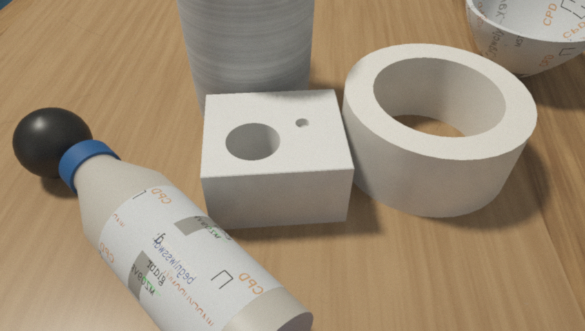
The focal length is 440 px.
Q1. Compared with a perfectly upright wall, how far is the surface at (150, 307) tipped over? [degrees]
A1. 18

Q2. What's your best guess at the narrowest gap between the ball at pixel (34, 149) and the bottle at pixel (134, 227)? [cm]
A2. 1.0

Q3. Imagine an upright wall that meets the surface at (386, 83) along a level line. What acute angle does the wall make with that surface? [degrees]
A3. 0

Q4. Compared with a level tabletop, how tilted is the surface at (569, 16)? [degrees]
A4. 63

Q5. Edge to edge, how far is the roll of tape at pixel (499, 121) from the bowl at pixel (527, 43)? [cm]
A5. 3.6

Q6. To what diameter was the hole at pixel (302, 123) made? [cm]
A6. 0.8

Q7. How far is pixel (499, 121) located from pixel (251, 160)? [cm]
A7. 14.7

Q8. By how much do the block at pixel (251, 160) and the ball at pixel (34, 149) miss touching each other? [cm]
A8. 7.1

